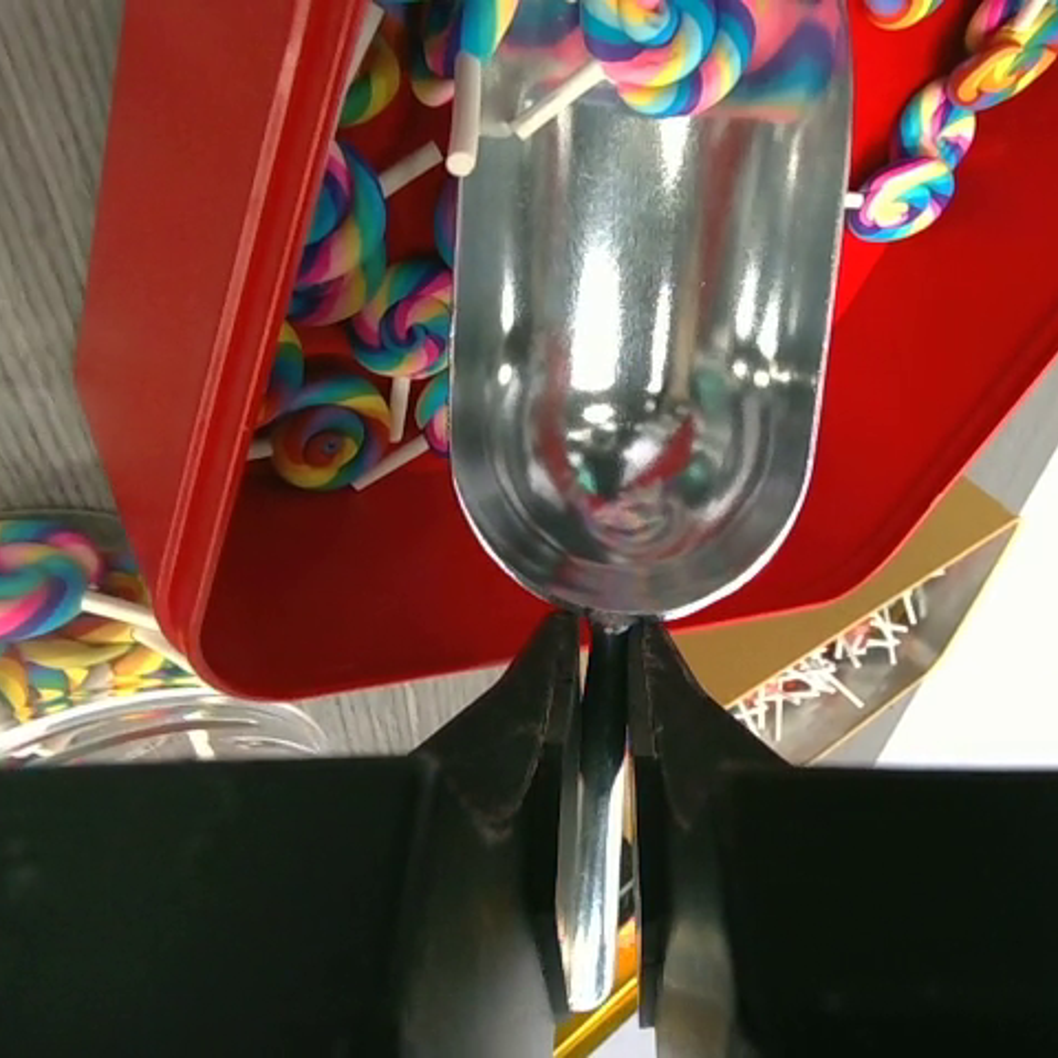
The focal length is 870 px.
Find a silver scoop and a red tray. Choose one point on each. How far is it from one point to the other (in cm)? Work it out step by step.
Silver scoop: at (646, 274), depth ≈ 13.9 cm
Red tray: at (294, 594), depth ≈ 15.1 cm
Difference across the image ≈ 8.1 cm
Depth difference = 15.1 - 13.9 = 1.2 cm
Distance = sqrt(difference across the image^2 + depth difference^2) = sqrt(8.1^2 + 1.2^2) = 8.2 cm
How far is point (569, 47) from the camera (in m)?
0.12
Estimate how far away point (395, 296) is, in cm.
15.1
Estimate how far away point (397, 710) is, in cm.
25.5
